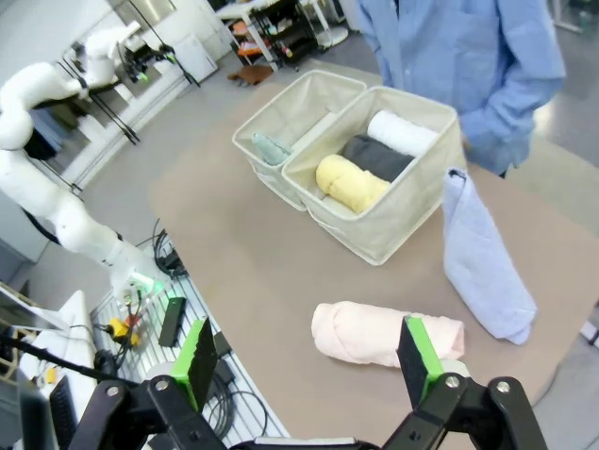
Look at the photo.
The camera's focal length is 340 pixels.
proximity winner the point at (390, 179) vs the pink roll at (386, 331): The pink roll at (386, 331).
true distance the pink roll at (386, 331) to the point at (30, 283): 4553 mm.
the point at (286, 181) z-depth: 675 mm.
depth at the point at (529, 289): 452 mm.
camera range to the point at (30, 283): 3318 mm.
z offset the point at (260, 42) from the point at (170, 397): 2919 mm.
